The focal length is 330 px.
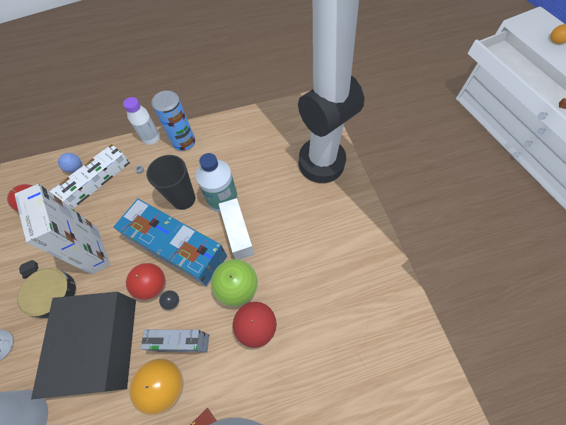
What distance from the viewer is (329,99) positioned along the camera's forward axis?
514mm

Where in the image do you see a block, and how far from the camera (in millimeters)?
[236, 229], 603 millimeters

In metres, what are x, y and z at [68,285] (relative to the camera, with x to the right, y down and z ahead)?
(-0.385, 0.131, 0.587)

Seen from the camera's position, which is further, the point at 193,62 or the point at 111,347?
the point at 193,62

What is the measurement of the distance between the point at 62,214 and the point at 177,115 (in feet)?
0.89

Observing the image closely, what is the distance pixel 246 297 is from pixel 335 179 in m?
0.31

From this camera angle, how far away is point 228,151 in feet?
2.43

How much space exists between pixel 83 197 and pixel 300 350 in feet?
1.77

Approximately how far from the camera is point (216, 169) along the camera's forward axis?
57.3 centimetres

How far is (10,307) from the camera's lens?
596 mm

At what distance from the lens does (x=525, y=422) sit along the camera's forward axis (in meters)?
1.11

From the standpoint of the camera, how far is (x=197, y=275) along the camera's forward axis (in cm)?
54.9

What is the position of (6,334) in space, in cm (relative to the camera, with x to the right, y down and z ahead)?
(-47.5, 21.0, 56.0)

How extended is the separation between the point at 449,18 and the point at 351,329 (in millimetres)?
2254

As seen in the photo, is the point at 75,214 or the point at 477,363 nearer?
the point at 75,214

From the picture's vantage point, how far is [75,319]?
1.683ft

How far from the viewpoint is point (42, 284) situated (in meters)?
0.58

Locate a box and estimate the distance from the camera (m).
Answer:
(60,229), 0.498 m

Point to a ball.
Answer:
(169, 299)

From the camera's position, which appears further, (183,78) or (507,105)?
(183,78)
